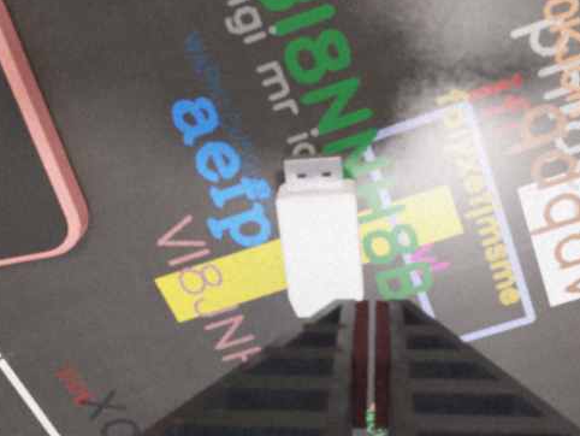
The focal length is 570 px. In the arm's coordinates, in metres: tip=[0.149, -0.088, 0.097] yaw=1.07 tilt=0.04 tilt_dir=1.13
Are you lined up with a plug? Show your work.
Plug: at (319, 231)
Going straight down, the gripper lands at: (366, 202)
Offset right in the image ≈ -0.012 m
Offset up in the image ≈ -0.003 m
Image right, in the arm's axes = (cos(yaw), sin(yaw)) = (cos(1.07), sin(1.07)) = (0.480, 0.877)
Image up, in the arm's axes = (-sin(yaw), cos(yaw)) = (-0.877, 0.480)
Move = offset right · image right + offset up · image up = -0.012 · (0.480, 0.877) + (-0.003) · (-0.877, 0.480) = (-0.003, -0.012) m
Goal = tip + move = (0.149, -0.088) + (-0.003, -0.012) = (0.146, -0.100) m
Length of the move = √((-0.003)² + (-0.012)²) = 0.012 m
Lined up (within 0.02 m)? 0.012 < 0.02, so yes
